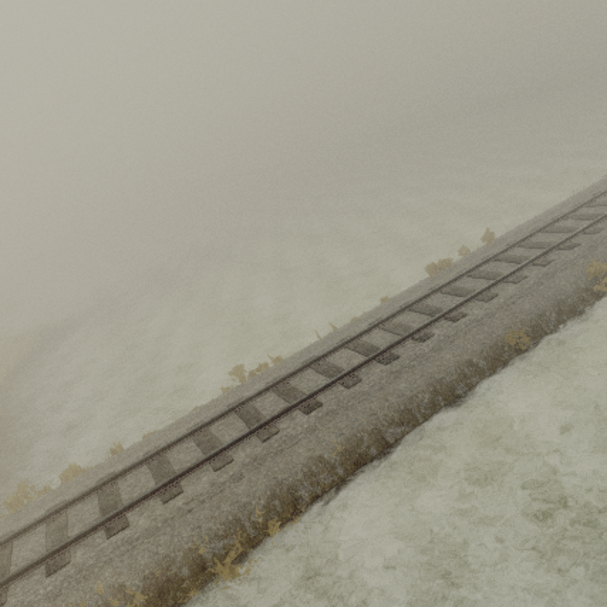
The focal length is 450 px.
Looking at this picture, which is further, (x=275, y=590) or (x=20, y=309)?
(x=20, y=309)

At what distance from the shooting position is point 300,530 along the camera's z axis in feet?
33.1

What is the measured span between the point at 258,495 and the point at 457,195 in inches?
1139

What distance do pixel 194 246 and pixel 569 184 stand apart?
3258 centimetres

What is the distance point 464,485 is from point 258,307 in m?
15.9

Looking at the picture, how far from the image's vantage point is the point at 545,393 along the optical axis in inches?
494

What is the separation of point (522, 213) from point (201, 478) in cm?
2246

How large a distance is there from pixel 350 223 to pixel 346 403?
81.5 feet

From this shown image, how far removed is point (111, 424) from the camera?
17.0m

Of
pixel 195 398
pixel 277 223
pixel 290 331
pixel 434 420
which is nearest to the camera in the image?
pixel 434 420

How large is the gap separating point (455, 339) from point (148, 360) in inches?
578

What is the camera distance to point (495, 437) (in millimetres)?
11600

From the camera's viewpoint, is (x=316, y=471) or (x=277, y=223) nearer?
(x=316, y=471)

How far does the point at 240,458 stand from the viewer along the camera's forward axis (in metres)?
11.4

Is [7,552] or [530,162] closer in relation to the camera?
[7,552]

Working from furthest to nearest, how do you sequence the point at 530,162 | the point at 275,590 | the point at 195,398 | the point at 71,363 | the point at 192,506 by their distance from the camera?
the point at 530,162
the point at 71,363
the point at 195,398
the point at 192,506
the point at 275,590

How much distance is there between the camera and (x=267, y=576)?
9.43 meters

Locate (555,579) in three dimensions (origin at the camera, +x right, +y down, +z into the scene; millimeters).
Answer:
(4177, 4649, 8199)

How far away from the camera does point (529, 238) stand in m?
18.7

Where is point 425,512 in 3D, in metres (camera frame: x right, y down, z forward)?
(2.53, 4.45, 10.04)

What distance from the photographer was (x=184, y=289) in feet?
105

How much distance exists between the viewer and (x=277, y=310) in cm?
2353
